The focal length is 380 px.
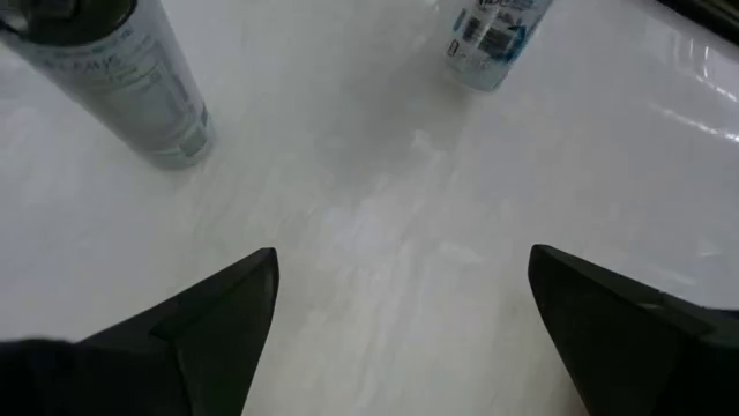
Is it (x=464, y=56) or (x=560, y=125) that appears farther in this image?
(x=560, y=125)

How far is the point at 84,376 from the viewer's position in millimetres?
42

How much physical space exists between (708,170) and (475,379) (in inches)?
13.93

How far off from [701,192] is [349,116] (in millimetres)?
388

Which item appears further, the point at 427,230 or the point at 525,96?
the point at 525,96

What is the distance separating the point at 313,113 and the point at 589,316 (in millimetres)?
274

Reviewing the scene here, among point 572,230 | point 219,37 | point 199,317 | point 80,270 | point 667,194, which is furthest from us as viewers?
point 667,194

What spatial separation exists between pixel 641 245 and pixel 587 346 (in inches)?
14.25

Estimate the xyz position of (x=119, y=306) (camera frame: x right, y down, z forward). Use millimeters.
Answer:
(-173, 69, 258)

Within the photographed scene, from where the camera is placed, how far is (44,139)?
0.877 ft

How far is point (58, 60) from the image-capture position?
13.6cm

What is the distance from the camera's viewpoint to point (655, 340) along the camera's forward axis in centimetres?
6.6

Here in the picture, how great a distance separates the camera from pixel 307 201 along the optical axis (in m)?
0.302

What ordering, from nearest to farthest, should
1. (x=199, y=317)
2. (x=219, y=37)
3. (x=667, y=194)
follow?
(x=199, y=317)
(x=219, y=37)
(x=667, y=194)

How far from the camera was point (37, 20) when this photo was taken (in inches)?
5.11

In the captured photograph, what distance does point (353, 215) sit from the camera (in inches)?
12.18

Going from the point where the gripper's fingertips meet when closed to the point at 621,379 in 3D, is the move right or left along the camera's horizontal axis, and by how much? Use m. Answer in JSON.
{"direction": "right", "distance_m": 0.040}

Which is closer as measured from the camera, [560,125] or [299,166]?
[299,166]

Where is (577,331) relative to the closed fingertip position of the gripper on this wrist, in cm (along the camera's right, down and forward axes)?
(3.8, 1.0, -2.3)

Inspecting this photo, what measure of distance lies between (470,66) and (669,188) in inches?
10.54

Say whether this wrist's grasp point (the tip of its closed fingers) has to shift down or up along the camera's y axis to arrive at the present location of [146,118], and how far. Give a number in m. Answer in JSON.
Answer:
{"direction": "up", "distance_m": 0.064}

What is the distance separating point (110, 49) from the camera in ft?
0.454

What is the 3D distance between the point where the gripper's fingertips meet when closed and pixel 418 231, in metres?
0.213

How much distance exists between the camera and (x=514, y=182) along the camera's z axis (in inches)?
13.78

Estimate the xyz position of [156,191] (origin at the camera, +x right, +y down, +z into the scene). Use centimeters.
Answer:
(-15.8, -1.2, 27.8)

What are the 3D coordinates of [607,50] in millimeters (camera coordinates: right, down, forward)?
(263, -173, 408)

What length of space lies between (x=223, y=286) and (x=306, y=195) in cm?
22.7
